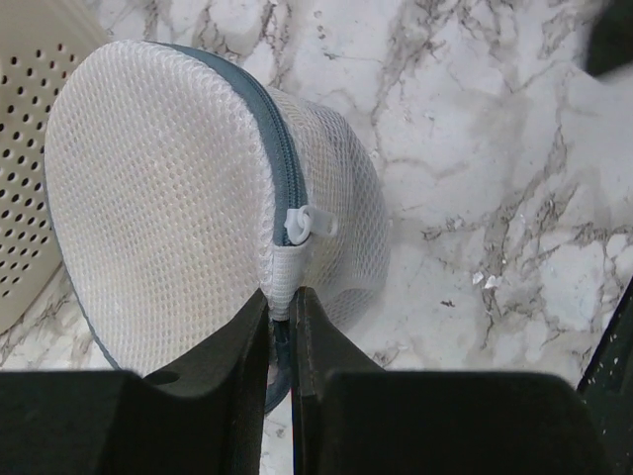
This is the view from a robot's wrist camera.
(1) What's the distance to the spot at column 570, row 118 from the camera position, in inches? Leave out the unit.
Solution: 11.7
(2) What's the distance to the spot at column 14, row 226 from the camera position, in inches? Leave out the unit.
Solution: 9.3
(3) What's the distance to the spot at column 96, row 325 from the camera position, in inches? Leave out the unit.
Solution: 8.1
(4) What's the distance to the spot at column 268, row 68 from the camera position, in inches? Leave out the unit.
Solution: 12.5
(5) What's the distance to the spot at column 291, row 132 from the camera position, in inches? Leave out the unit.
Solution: 5.2
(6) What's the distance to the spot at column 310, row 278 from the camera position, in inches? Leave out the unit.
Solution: 5.7
